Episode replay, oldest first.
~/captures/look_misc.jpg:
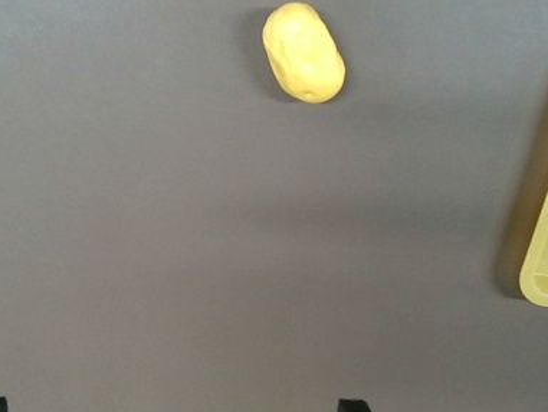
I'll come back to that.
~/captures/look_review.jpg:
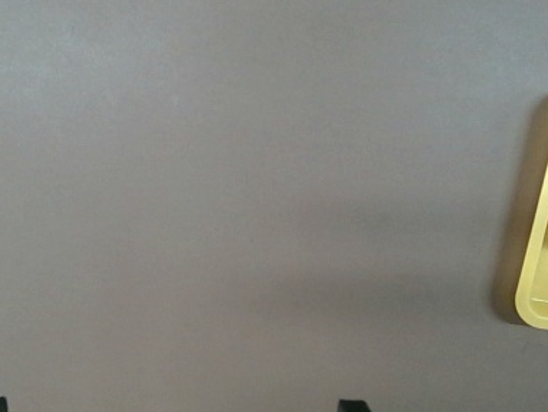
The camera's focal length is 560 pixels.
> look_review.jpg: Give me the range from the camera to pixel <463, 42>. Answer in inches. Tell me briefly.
The range from the camera to pixel <463, 42> is 24.2 inches.
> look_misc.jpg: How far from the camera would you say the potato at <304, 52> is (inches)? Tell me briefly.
The z-distance from the camera to the potato at <304, 52> is 18.9 inches.
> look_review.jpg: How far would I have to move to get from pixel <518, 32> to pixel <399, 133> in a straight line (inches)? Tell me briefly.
Pixel <518, 32> and pixel <399, 133> sit about 6.2 inches from each other.
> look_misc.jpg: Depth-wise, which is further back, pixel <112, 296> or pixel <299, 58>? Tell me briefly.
Of the pair pixel <112, 296> and pixel <299, 58>, the one farther out is pixel <112, 296>.
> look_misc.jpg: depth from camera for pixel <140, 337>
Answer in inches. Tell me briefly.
From the lens, pixel <140, 337> is about 23.8 inches away.
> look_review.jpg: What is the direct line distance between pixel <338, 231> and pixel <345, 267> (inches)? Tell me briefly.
Between pixel <338, 231> and pixel <345, 267>, the distance is 1.6 inches.
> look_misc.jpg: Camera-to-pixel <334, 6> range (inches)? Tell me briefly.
The estimated depth of pixel <334, 6> from the camera is 20.9 inches.
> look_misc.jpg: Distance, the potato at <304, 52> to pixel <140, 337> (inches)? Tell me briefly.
Straight-line distance, the potato at <304, 52> to pixel <140, 337>: 13.8 inches.
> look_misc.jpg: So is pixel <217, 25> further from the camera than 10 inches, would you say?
yes
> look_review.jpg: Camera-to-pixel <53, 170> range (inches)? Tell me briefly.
Looking through the camera, pixel <53, 170> is about 23.7 inches away.
